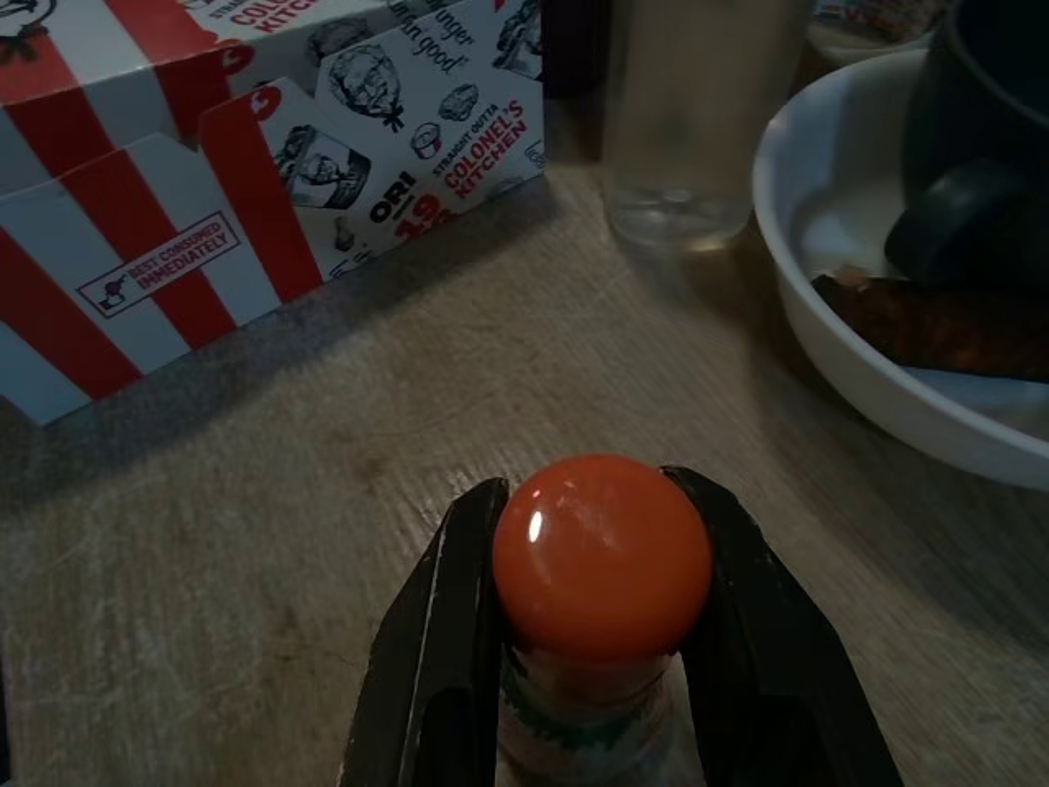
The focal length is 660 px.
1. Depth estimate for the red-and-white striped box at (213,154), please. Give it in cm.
19.9 centimetres
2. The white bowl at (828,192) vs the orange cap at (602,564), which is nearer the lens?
the orange cap
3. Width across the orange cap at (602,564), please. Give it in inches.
1.0 inches
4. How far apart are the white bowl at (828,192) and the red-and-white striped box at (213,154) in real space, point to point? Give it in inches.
8.0 inches
